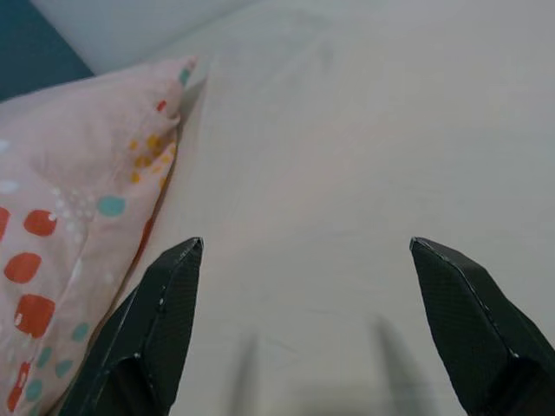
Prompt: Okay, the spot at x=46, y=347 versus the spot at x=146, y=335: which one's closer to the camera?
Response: spot at x=146, y=335

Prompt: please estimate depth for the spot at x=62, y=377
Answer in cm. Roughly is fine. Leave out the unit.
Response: 25

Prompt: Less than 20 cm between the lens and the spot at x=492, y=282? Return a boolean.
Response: True

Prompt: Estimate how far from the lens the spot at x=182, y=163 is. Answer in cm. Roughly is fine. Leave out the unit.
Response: 39

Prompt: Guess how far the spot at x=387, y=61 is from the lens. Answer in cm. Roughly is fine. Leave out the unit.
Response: 35

